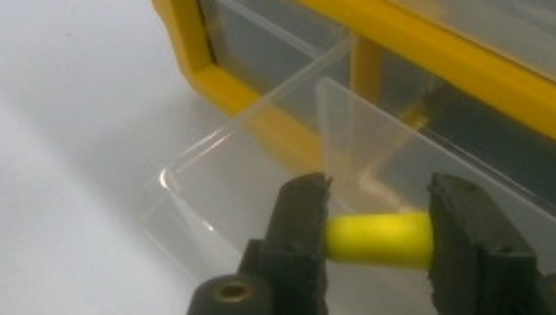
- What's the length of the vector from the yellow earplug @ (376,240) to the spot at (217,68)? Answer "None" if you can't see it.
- 9.3 inches
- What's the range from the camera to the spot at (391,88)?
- 7.6 inches
